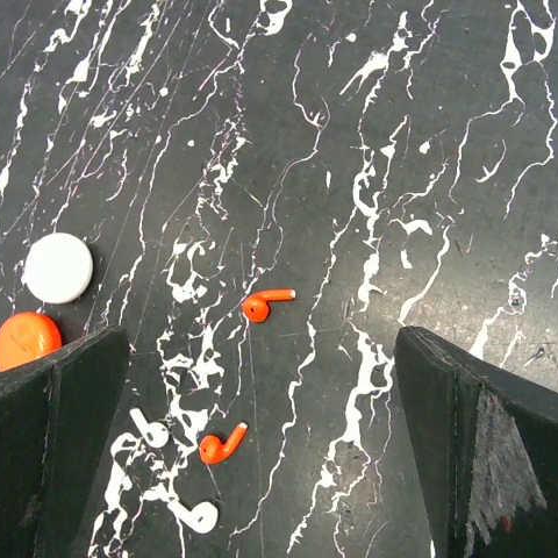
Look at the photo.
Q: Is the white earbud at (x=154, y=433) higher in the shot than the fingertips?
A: No
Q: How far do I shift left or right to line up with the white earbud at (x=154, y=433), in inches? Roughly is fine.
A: left: 3
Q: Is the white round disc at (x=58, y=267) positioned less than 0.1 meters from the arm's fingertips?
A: No
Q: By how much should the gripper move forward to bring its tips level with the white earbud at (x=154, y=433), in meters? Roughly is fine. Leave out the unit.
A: 0.03
